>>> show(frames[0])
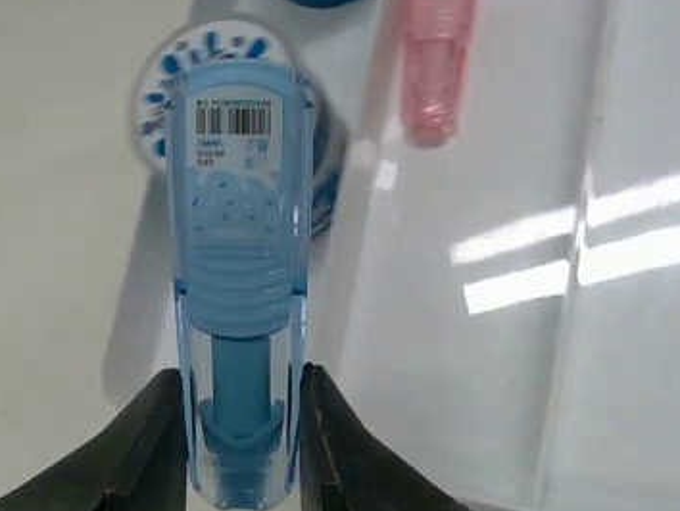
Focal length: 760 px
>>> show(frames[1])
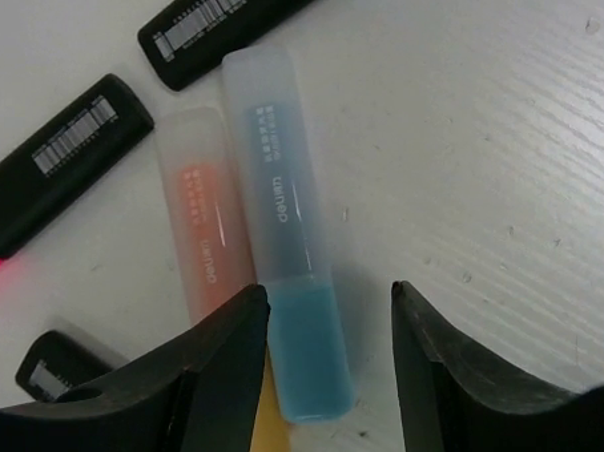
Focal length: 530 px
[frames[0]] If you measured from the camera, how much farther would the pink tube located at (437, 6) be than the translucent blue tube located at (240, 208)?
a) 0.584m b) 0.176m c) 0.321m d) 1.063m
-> b)
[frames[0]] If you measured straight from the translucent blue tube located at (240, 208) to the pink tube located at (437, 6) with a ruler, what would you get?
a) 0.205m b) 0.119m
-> a)
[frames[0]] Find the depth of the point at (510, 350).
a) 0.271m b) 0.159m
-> a)
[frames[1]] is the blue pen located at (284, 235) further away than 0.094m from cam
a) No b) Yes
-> b)
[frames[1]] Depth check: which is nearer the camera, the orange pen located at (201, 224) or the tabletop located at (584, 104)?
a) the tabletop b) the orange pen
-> a)
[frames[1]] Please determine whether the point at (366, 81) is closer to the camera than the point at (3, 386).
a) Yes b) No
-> a)
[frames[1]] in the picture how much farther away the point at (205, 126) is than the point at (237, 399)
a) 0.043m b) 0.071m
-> b)
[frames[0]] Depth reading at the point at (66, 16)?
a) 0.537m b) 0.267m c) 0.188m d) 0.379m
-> d)
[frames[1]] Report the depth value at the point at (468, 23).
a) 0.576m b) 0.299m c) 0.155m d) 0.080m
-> c)
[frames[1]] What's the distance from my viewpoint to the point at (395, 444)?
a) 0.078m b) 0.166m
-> b)
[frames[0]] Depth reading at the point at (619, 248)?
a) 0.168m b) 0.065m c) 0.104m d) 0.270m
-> d)
